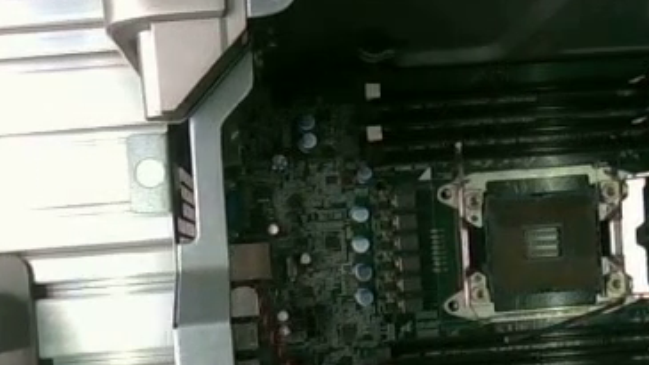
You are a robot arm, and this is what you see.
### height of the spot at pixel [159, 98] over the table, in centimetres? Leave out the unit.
15.9

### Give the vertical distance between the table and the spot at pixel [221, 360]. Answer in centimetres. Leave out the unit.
16.4

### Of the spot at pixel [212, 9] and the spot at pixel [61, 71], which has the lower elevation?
spot at pixel [61, 71]

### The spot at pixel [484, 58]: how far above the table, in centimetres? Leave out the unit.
1.8

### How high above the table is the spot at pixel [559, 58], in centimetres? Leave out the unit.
1.6

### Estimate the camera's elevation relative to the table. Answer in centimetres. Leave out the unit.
36.6

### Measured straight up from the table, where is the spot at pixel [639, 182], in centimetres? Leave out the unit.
2.2

